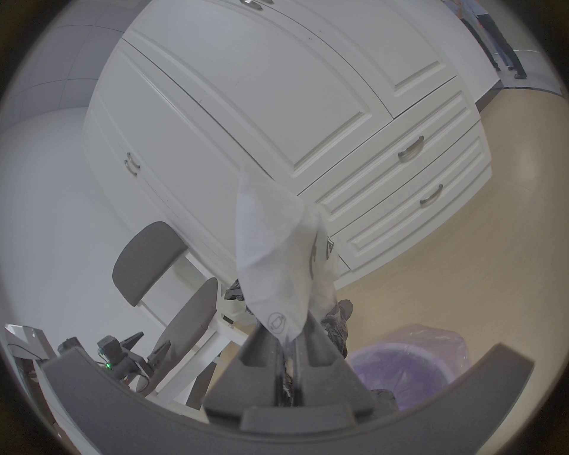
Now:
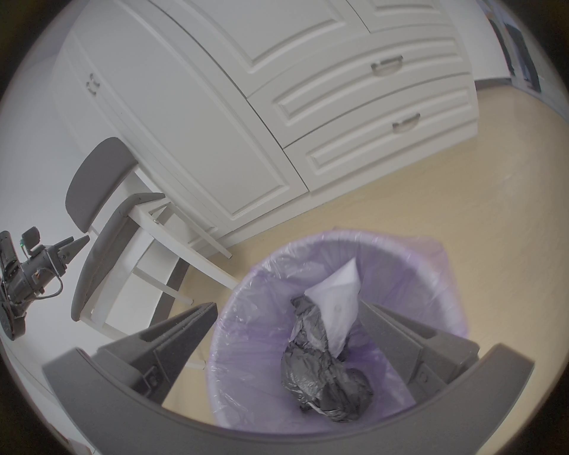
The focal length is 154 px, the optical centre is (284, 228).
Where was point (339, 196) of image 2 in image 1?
[377, 269]
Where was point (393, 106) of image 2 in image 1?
[419, 185]
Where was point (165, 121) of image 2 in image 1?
[215, 215]
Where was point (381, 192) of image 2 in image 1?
[415, 264]
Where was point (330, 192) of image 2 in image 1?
[369, 267]
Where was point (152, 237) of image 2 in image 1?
[229, 340]
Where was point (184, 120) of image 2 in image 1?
[233, 216]
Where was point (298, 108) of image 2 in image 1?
[338, 205]
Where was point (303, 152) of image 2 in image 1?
[345, 240]
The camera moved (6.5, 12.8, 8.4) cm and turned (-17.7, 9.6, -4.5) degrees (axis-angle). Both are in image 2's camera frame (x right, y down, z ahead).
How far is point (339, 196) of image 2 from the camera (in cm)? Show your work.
In image 1: (377, 269)
Lens distortion: too large to triangulate
Depth by eye ~ 56.5 cm
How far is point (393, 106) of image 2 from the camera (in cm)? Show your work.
In image 1: (419, 185)
Lens distortion: too large to triangulate
Depth by eye ~ 31.5 cm
